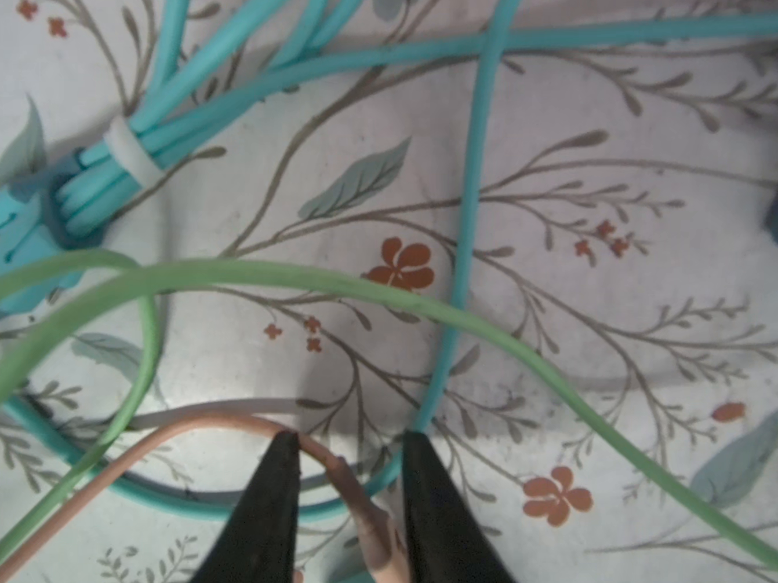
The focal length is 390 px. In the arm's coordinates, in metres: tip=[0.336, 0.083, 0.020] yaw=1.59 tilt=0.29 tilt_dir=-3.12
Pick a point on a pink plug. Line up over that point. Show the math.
Pink plug: pixel (368, 514)
Spot straight below the gripper: (353, 430)
Offset right in the picture ≈ 0.004 m
Offset up in the picture ≈ -0.014 m
Picture right, in the arm's axes = (cos(yaw), sin(yaw)) = (cos(1.59), sin(1.59)) = (-0.019, 1.000)
Picture up, in the arm's axes = (-sin(yaw), cos(yaw)) = (-1.000, -0.019)
Move = offset right · picture right + offset up · picture up = 0.004 · (-0.019, 1.000) + (-0.014) · (-1.000, -0.019) = (0.014, 0.004) m
Goal = tip + move = (0.336, 0.083) + (0.014, 0.004) = (0.350, 0.087) m
Distance to move = √(0.014² + 0.004²) = 0.015 m
Already lined up (within 0.02 m)? 0.015 < 0.02, so yes
